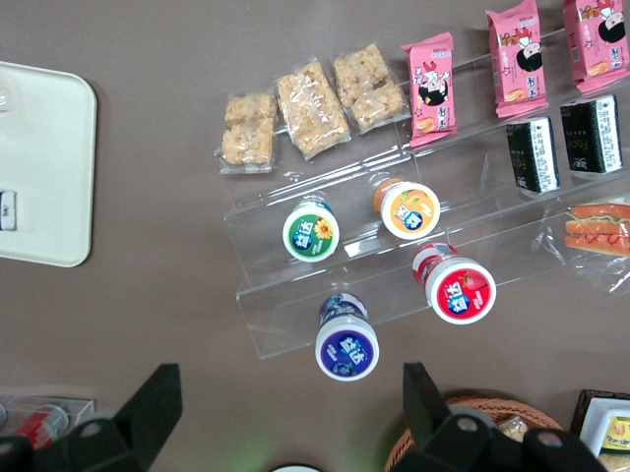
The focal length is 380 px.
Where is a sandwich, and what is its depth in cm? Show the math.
Position in the image: (598, 228)
Edge pixels: (597, 204), (597, 252)
Apparent size = 252 - 204 = 48 px
True size ≈ 4.6 cm
Distance from the camera = focal length · true size / apparent size = 380 · 4.6 / 48 = 36.4 cm
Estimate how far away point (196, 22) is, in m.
0.487
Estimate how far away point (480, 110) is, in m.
0.502
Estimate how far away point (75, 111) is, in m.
0.509
